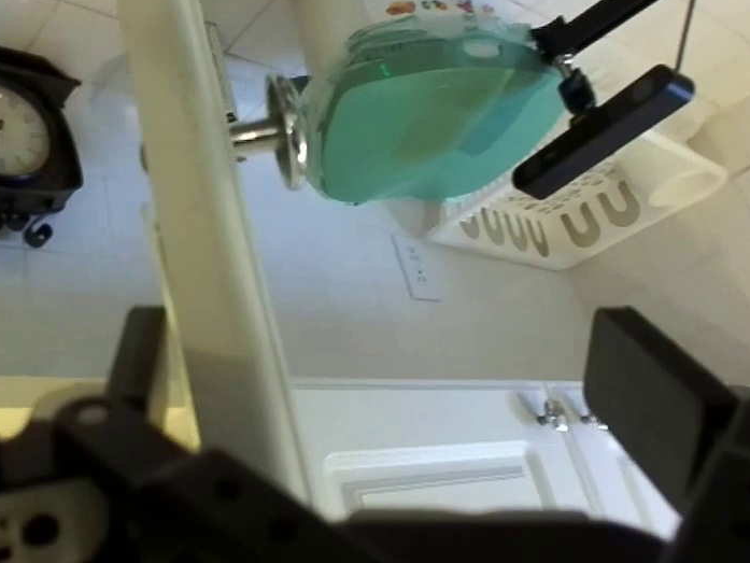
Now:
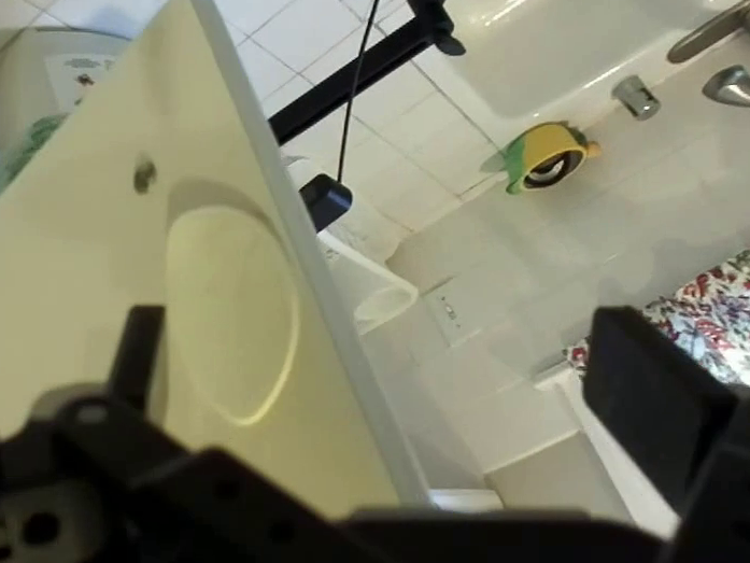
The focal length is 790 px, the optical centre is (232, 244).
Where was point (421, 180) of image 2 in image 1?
[738, 49]
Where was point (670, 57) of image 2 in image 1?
out of view
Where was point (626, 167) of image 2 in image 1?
out of view
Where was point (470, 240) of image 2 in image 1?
out of view
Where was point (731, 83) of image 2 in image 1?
out of view
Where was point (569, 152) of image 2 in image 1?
out of view
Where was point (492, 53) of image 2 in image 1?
out of view
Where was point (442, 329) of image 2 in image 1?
out of view
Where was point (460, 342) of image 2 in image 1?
out of view
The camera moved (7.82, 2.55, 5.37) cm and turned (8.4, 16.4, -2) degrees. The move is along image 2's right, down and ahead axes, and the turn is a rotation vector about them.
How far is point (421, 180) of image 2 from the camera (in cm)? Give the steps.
Match in image 1: (738, 49)
Lens distortion: small
Without the rotation = (738, 49) rotated by (-8.4, -16.4, 2) degrees = (458, 197)
Shift in x = 458 − 421 = 37 px
Pixels from centre = 458 − 232 = 226 px
Depth = (focal length × move right − pixels from centre × move ahead) ÷ shift = (790 × 7.82 − 226 × 5.37) ÷ 37 = (6177.8 − 1213.62) ÷ 37 = 4964.18 ÷ 37 = 134.2 cm
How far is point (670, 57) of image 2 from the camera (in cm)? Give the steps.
Match in image 1: out of view, so can't triangulate
Estimated depth ≈ 125.0 cm
